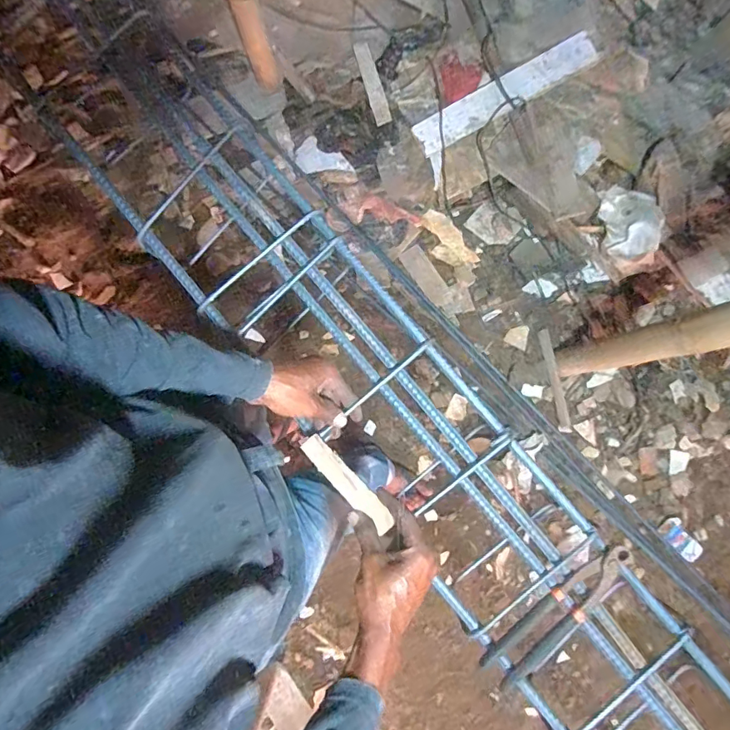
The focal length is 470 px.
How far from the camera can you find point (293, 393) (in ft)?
1.646

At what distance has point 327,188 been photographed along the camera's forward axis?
1.449 m

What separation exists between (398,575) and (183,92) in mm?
1651

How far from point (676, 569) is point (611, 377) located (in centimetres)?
54.1

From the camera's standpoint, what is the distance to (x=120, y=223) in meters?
1.461

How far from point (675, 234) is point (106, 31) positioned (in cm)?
203.6

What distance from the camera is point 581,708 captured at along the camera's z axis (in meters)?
1.163

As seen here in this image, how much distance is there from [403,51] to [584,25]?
0.582 metres

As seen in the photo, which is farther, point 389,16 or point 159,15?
point 159,15

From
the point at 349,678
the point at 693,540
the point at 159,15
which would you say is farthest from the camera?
the point at 159,15

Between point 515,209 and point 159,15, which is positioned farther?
point 159,15

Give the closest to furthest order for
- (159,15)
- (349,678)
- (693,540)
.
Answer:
(349,678) → (693,540) → (159,15)

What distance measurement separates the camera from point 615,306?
56.22 inches

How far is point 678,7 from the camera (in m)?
1.504

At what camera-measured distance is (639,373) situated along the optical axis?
1.370m

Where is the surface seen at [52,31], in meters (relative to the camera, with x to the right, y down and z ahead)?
(-1.081, -1.155, 1.630)

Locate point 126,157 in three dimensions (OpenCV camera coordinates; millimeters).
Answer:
(-774, -674, 1527)

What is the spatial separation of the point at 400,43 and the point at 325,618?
1.650 meters

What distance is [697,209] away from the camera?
143.5 cm

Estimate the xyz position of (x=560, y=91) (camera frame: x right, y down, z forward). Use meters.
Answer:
(0.590, -0.826, 1.406)

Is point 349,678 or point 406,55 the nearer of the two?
point 349,678

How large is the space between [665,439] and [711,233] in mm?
655

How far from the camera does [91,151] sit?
4.990 feet
